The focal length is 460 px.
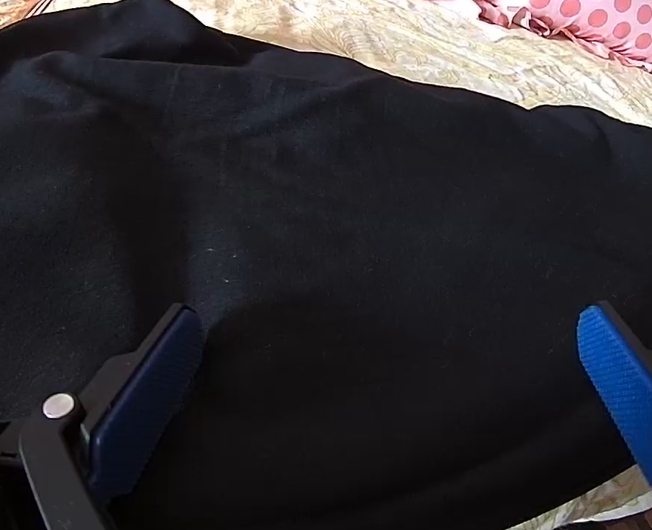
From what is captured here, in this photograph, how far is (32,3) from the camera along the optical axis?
267 mm

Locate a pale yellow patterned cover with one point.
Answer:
(393, 24)

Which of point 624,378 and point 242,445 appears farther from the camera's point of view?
point 242,445

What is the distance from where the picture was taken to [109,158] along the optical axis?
5.66 inches

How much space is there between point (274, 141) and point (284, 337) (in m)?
0.079

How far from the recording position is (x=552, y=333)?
132mm

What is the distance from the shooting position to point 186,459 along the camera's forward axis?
0.326 feet

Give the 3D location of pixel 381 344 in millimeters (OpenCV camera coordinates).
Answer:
(15, 23, 126)

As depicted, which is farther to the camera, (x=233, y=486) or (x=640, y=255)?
(x=640, y=255)

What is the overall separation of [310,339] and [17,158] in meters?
0.119

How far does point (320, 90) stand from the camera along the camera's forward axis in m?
0.181

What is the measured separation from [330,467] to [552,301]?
3.59 inches

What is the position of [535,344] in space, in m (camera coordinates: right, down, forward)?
(0.063, 0.027, 0.129)

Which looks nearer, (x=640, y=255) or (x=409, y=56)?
(x=640, y=255)

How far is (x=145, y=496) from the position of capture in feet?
0.300

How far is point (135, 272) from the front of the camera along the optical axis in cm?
12.5

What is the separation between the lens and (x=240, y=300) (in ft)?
0.421

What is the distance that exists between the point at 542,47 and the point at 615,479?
424mm
